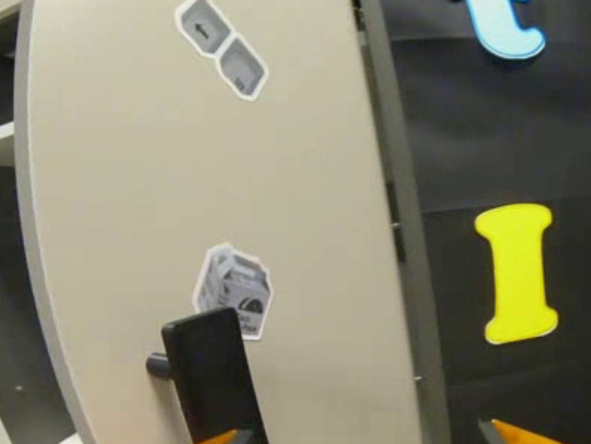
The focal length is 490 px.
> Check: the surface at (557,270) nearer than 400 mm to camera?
no
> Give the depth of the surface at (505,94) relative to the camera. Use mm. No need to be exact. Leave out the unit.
924
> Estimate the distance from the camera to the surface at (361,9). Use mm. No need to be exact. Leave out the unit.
341
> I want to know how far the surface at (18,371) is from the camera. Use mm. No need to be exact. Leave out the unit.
517
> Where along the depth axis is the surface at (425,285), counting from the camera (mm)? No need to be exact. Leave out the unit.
341
